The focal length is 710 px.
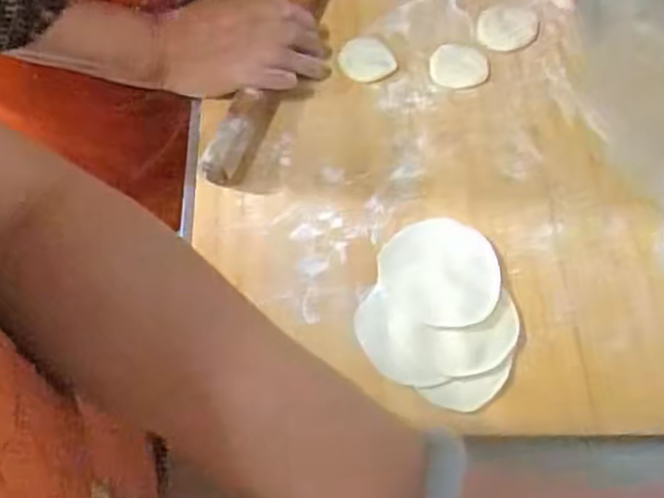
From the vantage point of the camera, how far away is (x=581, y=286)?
50.4 centimetres

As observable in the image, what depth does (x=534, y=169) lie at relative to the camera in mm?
548

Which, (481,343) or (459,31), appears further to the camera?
(459,31)

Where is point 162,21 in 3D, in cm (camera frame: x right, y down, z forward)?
(-13.6, -18.2, 55.8)

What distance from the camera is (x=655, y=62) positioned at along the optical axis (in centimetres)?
58.2

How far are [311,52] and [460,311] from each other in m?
0.240

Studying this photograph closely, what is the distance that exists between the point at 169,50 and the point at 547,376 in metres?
0.369

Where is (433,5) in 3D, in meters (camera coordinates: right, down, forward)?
(0.088, -0.213, 0.621)

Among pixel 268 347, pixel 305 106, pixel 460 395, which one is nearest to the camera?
pixel 268 347

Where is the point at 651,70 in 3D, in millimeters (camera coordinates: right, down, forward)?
(253, -142, 580)

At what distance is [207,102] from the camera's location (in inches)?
22.71

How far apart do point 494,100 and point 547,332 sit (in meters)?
0.197

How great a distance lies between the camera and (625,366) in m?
0.487

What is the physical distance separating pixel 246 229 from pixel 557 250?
0.723 feet

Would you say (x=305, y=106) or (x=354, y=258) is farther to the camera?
(x=305, y=106)

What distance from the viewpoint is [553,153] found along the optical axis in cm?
55.5

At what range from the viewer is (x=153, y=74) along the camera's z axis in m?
0.552

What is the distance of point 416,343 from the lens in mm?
466

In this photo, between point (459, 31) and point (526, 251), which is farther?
point (459, 31)

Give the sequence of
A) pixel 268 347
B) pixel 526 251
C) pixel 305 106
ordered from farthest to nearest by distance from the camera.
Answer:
pixel 305 106 → pixel 526 251 → pixel 268 347

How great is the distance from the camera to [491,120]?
569 millimetres

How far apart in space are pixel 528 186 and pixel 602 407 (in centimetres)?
16.4

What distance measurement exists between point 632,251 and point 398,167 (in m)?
0.173
